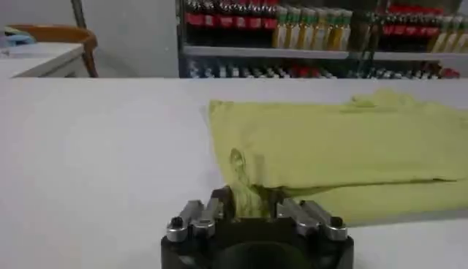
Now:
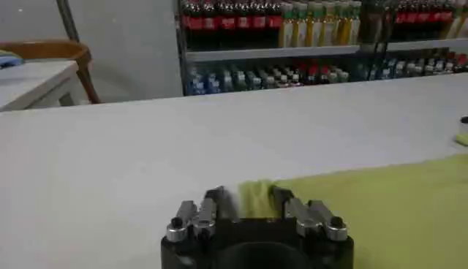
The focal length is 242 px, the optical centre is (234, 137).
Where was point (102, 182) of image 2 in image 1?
[95, 127]
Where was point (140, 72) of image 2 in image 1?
[142, 62]
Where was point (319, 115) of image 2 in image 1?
[280, 98]
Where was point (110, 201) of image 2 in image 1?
[100, 138]
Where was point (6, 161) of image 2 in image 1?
[23, 110]
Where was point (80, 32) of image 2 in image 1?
[88, 20]
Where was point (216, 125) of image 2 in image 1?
[193, 99]
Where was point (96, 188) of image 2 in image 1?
[90, 130]
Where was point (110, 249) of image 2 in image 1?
[96, 163]
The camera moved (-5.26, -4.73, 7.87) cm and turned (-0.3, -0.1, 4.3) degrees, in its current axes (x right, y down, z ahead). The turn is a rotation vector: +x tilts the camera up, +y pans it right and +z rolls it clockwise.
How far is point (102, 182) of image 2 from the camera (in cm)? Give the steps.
Match in image 1: (95, 127)
Lens distortion: small
With the camera's turn undone = (95, 127) rotated by (0.3, 0.1, -4.3) degrees = (95, 136)
Parallax in y = 136 - 182 = -46 px
Pixels from centre = 136 - 137 = -1 px
Depth = (focal length · move down - pixels from centre · move ahead) / parallax = (242 · (-4.73) - (-1) · 7.87) / (-46) = (-1144.66 - (-7.87)) / (-46) = -1136.79 / (-46) = 24.7 cm
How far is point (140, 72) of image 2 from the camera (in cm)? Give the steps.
Match in image 1: (142, 62)
Lens distortion: small
With the camera's turn undone = (142, 62) rotated by (0.3, 0.1, -4.3) degrees = (137, 68)
Parallax in y = 68 - 72 = -4 px, too small to triangulate
Depth by eye ≈ 164.8 cm
